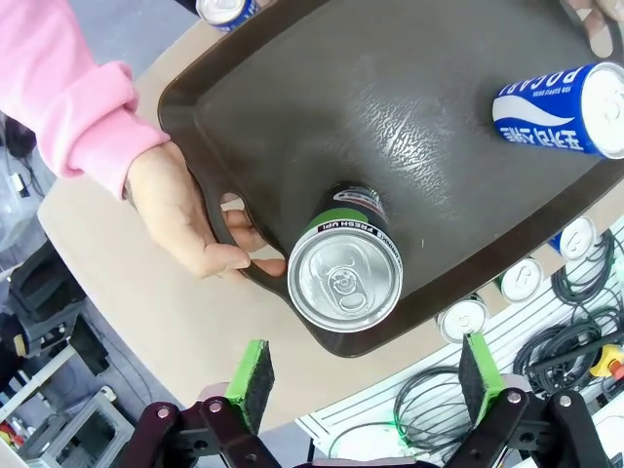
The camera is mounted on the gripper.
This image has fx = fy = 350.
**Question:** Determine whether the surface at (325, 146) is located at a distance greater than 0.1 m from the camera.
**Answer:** Yes

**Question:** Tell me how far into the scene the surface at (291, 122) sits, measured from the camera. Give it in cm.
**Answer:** 29 cm

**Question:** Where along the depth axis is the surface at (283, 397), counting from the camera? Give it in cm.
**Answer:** 57 cm

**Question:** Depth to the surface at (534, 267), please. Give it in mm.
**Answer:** 314 mm

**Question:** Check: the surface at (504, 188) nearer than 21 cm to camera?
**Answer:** No

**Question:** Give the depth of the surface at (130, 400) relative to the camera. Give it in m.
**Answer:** 1.83 m

